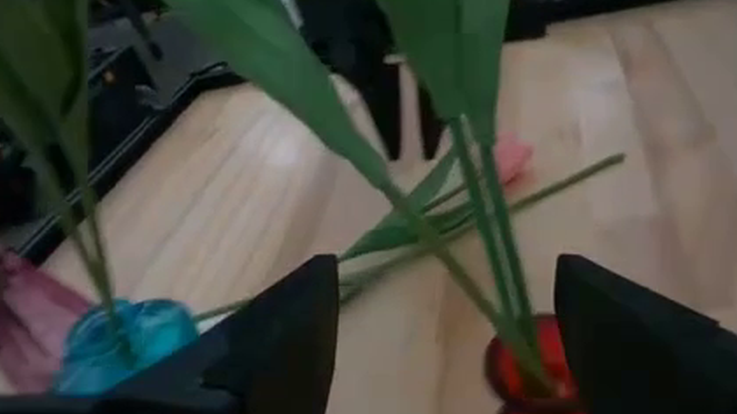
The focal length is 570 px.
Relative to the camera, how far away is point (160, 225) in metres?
0.54

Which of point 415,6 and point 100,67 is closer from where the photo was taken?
point 415,6

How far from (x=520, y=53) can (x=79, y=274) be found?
481 millimetres

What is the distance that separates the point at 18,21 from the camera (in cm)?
18.2

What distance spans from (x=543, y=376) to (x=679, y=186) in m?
0.26

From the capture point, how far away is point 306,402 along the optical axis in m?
0.08

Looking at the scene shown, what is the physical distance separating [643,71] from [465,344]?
328 mm

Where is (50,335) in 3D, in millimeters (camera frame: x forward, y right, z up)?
(357, -193, -78)

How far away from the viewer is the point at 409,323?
13.67 inches

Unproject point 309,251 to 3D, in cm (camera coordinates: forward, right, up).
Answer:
(43.5, -4.4, -3.3)

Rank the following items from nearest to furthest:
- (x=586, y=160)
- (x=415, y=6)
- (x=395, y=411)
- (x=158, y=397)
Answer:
(x=158, y=397)
(x=415, y=6)
(x=395, y=411)
(x=586, y=160)

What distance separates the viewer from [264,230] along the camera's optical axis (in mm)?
476

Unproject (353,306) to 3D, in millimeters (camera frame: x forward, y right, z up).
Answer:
(373, -9, -64)

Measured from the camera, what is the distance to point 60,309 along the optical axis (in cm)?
36.0

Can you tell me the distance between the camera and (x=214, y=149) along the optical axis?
0.63 metres

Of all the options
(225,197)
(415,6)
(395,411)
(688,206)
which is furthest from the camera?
(225,197)

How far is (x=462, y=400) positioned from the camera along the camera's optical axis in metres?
0.29

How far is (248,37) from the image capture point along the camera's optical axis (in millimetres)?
141

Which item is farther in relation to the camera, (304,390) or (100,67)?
(100,67)

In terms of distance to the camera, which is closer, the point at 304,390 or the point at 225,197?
the point at 304,390

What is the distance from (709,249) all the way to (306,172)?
0.34 m

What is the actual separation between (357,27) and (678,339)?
11.52 inches

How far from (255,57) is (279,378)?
0.308 ft
